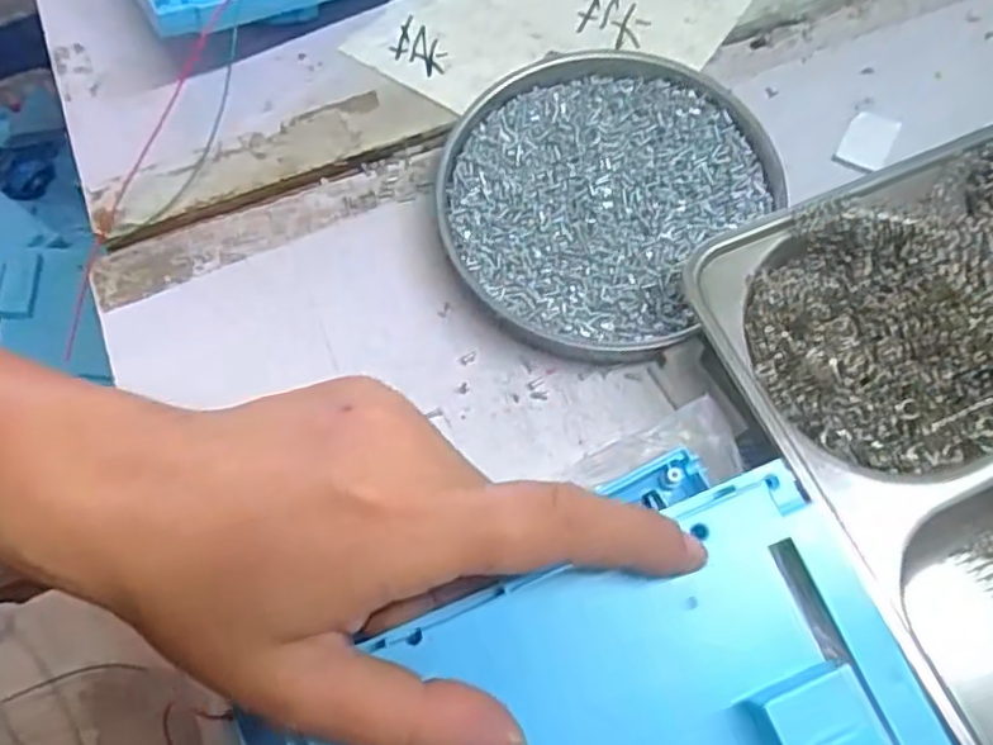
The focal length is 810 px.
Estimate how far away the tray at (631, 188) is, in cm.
33.4
